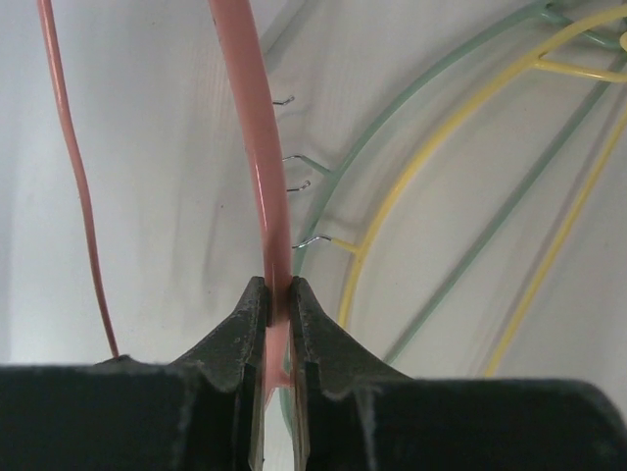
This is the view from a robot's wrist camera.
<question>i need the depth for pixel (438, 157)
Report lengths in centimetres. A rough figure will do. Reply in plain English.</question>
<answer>Looking through the camera, pixel (438, 157) is about 31 centimetres away.</answer>
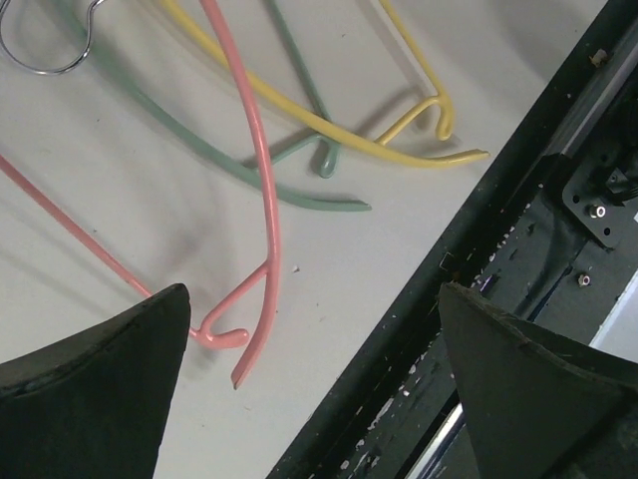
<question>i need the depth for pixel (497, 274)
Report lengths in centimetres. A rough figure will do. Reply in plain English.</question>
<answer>Looking through the camera, pixel (497, 274) is about 32 centimetres away.</answer>
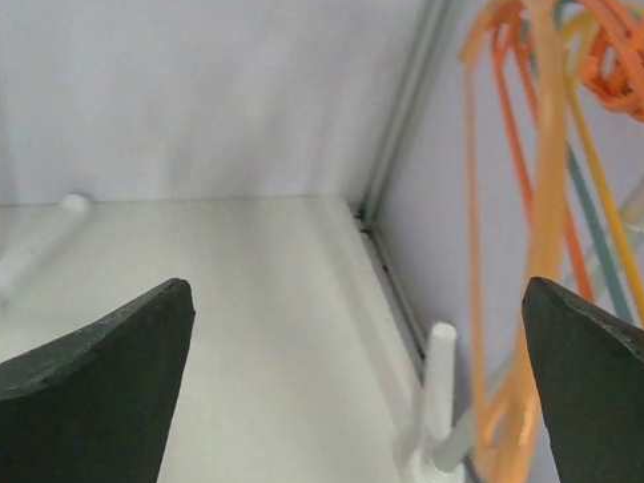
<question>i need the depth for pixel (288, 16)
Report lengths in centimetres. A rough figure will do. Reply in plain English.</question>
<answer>Looking through the camera, pixel (288, 16) is about 63 centimetres away.</answer>
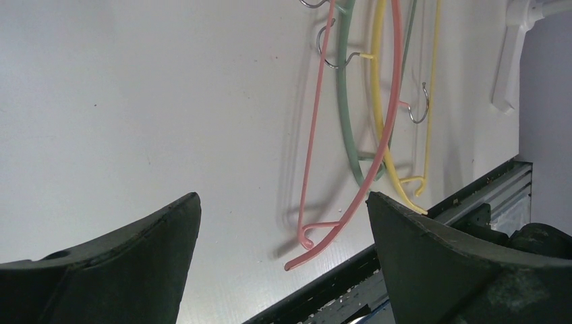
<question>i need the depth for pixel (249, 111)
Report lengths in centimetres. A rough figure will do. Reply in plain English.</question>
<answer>Looking through the camera, pixel (249, 111) is about 28 centimetres away.</answer>
